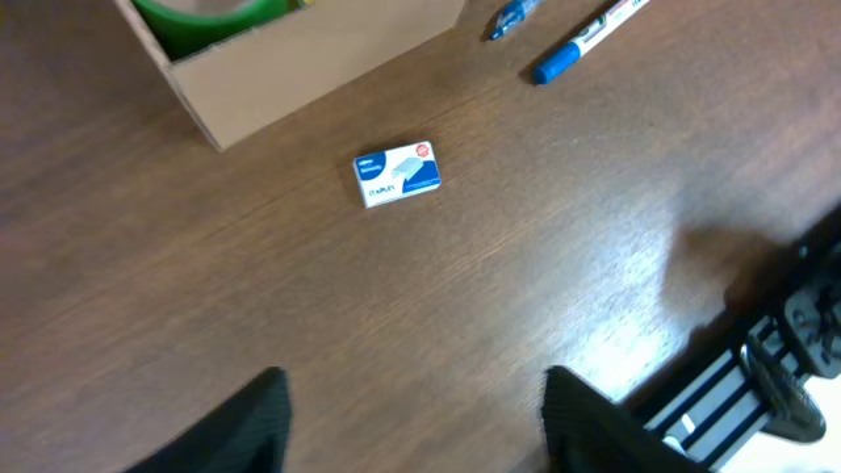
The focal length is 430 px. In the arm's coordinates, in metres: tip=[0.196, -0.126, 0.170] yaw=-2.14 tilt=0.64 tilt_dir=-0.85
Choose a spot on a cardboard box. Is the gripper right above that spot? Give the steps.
Cardboard box: at (246, 80)
Spot straight below the gripper: (360, 332)
Error right in the picture: about -0.066 m
Error up in the picture: about 0.130 m
Picture right, in the arm's axes = (cos(yaw), sin(yaw)) = (cos(-2.14), sin(-2.14)) = (-0.539, -0.842)
Picture up, in the arm's axes = (-sin(yaw), cos(yaw)) = (0.842, -0.539)
Move = error right * picture right + error up * picture up = -0.066 * (-0.539, -0.842) + 0.130 * (0.842, -0.539) = (0.145, -0.014) m
New position = tip + move = (0.196, -0.126) + (0.145, -0.014) = (0.341, -0.140) m
Distance to move = sqrt(0.145^2 + (-0.014)^2) = 0.146 m
Lined up (within 0.02 m)? 0.146 >= 0.02, so no
